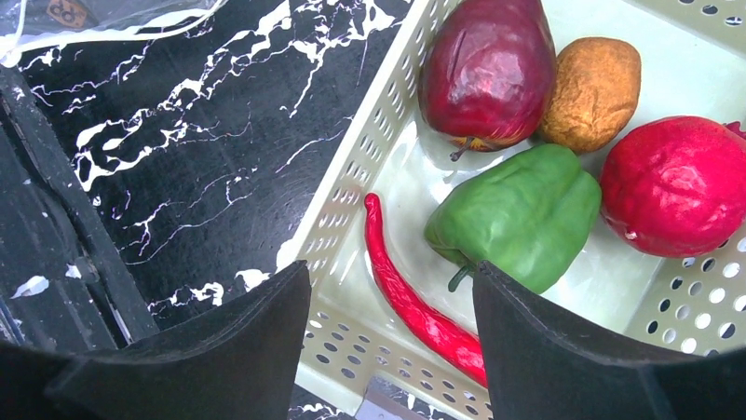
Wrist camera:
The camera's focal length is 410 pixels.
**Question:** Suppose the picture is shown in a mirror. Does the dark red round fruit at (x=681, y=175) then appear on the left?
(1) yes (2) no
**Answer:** (1)

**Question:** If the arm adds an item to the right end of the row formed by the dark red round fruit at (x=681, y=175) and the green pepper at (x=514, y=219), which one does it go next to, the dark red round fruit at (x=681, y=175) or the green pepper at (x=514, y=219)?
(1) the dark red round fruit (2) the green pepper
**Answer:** (1)

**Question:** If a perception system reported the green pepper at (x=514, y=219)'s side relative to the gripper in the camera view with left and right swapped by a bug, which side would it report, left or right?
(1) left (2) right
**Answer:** (1)

